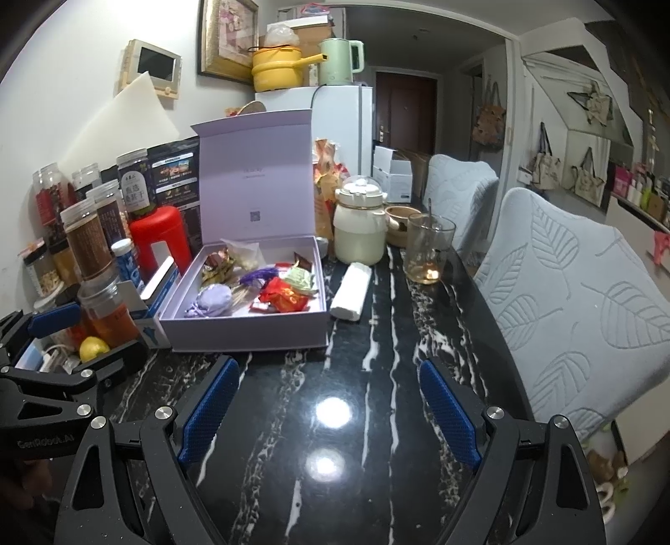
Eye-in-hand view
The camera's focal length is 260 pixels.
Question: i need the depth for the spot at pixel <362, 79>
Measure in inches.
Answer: 111.9 inches

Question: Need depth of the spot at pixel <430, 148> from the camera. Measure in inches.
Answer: 128.8 inches

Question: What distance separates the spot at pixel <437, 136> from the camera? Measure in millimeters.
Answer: 3066 millimeters

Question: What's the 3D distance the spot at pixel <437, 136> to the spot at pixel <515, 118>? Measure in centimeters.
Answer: 214.3 centimeters

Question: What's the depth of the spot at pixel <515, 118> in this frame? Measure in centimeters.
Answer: 117.9 centimeters

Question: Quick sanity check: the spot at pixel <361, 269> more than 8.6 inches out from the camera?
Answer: yes

